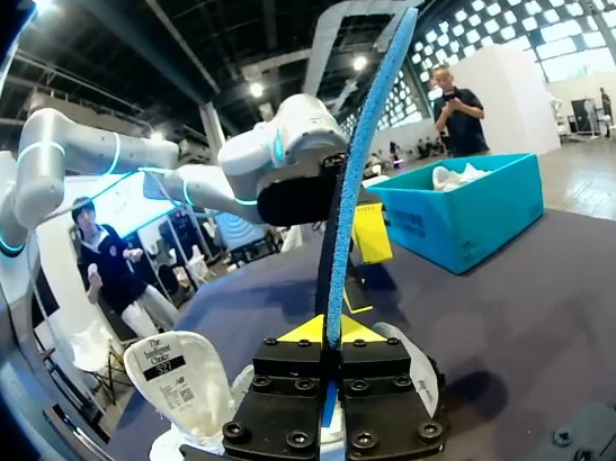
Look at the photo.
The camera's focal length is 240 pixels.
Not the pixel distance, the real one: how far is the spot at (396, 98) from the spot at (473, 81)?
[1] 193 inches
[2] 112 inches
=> 2
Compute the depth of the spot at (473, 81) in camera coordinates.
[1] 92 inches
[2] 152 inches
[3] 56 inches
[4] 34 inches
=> 2
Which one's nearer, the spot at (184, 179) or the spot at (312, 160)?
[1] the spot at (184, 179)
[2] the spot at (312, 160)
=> 2
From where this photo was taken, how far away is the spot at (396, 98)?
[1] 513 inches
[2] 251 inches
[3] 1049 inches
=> 2
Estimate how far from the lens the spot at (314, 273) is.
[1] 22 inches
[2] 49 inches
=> 1
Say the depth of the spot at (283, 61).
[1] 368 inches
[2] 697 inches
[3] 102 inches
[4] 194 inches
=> 4
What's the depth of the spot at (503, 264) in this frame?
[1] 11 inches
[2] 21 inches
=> 1
